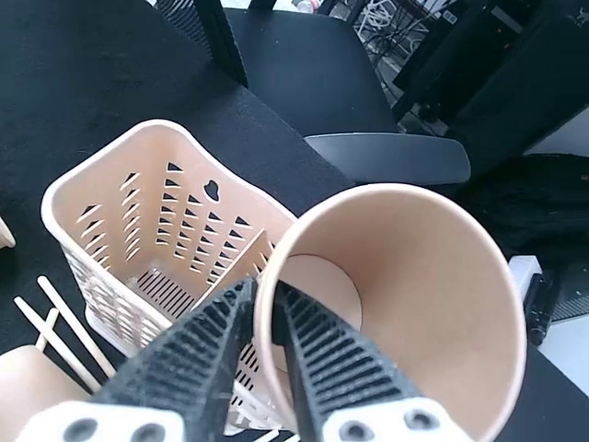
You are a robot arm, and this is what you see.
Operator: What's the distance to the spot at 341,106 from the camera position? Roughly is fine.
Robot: 720 mm.
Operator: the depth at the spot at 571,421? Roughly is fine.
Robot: 381 mm.
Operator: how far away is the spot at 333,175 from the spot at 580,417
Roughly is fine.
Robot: 323 mm.
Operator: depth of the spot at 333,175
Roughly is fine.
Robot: 411 mm.
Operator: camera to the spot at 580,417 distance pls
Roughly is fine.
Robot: 386 mm.
